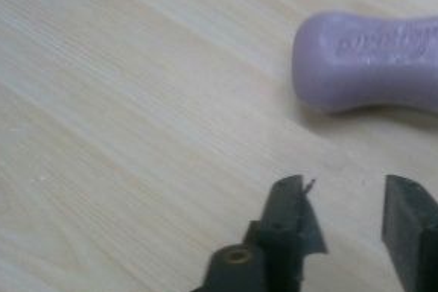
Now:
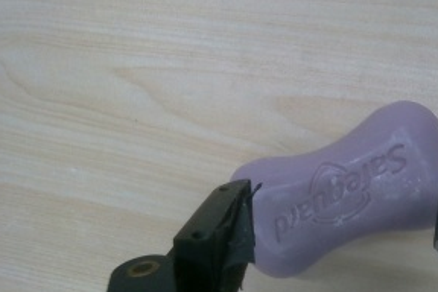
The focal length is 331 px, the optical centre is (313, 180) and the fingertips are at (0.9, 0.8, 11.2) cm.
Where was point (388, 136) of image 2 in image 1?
out of view
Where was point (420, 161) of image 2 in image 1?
out of view
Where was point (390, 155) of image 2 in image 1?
out of view
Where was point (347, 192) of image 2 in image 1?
[408, 41]
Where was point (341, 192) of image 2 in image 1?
[403, 39]
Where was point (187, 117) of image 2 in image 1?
out of view
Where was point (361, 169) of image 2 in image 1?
[424, 30]
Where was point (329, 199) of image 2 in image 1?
[391, 41]
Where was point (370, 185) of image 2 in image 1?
[427, 42]
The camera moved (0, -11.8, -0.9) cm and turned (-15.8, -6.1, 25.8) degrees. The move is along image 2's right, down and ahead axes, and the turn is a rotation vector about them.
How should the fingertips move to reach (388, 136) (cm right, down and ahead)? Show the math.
In image 1: out of view, so can't triangulate
Depth by eye ≈ 12.8 cm
Right of the camera = (x − centre x) × depth / focal length = (388 − 313) × 12.8 / 331 = 2.9 cm
Down from the camera = (y − centre y) × depth / focal length = (136 − 180) × 12.8 / 331 = -1.7 cm
Offset = (right, down, depth) − fingertips = (2.9, -1.7, 12.8) − (0.9, 0.8, 11.2) = (2.0, -2.5, 1.6) cm
Between the fingers? no
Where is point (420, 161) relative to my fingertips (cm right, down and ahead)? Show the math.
In image 1: out of view, so can't triangulate
Depth by eye ≈ 11.3 cm
Right of the camera = (x − centre x) × depth / focal length = (420 − 313) × 11.3 / 331 = 3.7 cm
Down from the camera = (y − centre y) × depth / focal length = (161 − 180) × 11.3 / 331 = -0.6 cm
Offset = (right, down, depth) − fingertips = (3.7, -0.6, 11.3) − (0.9, 0.8, 11.2) = (2.8, -1.4, 0.1) cm
Between the fingers? maybe
